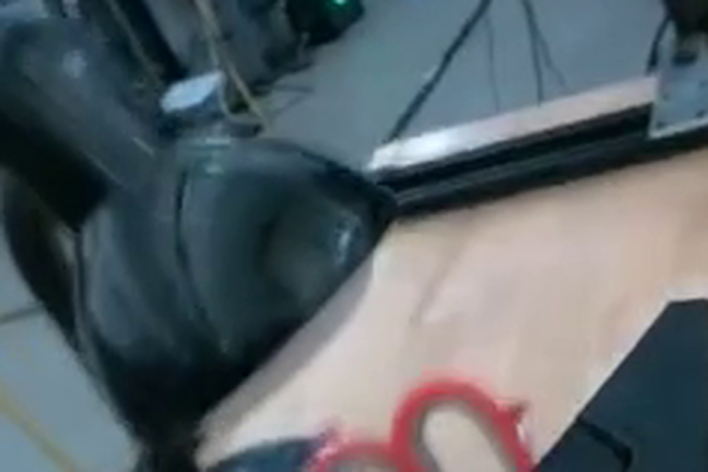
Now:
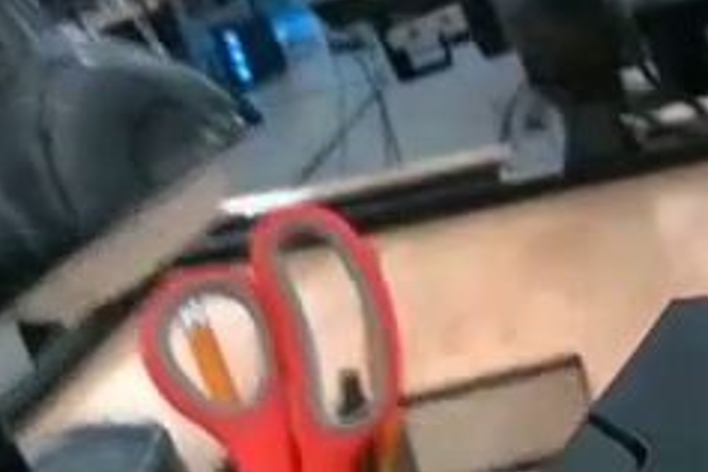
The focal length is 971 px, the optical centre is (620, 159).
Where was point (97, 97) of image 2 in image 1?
[226, 207]
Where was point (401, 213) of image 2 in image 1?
[549, 172]
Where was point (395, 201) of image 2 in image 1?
[542, 157]
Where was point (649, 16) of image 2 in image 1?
out of view
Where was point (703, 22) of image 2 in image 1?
out of view
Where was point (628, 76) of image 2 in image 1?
out of view
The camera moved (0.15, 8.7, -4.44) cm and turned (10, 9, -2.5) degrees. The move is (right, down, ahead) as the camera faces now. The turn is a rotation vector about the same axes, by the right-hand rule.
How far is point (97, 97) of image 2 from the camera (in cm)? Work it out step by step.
Same point in image 1: (226, 207)
Lens distortion: small
Corrected for the turn = (226, 207) rotated by (-10, -9, 2.5) degrees = (16, 369)
Disparity in y = 369 - 97 = 272 px
Pixels from centre = 369 - 159 = 210 px
Depth = (focal length · move down - pixels from centre · move ahead) / disparity = (971 · 8.7 - 210 · (-4.44)) / 272 = (8447.7 - (-932.4)) / 272 = 9380.1 / 272 = 34.5 cm
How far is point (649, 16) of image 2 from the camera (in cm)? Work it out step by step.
Same point in image 1: out of view, so can't triangulate
Estimated depth ≈ 114.2 cm
